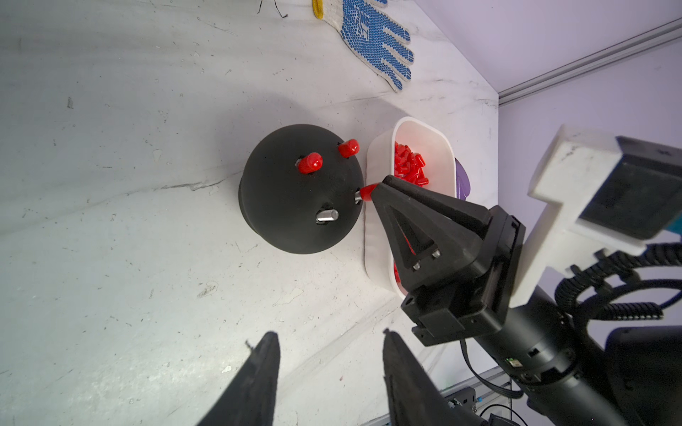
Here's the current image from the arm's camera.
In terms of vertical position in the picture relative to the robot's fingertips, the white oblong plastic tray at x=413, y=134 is further up.
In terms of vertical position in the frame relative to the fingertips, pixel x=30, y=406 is further down.
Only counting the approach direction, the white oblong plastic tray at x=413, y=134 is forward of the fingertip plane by 33.8 cm.
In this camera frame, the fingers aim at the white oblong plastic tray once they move up.
